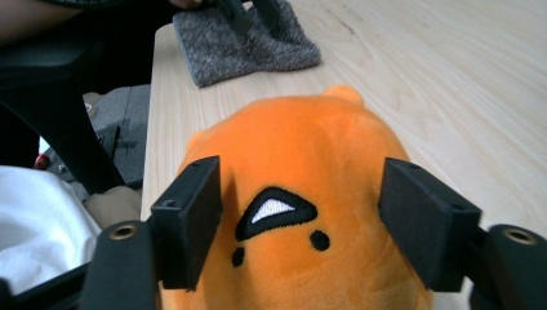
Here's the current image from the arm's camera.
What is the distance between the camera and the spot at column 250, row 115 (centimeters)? About 11.8 cm.
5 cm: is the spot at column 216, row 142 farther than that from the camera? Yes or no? Yes.
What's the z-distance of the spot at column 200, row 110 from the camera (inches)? About 11.8 in.
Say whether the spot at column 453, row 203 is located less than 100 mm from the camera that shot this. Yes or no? Yes.
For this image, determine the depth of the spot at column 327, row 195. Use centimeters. About 9.1 cm.
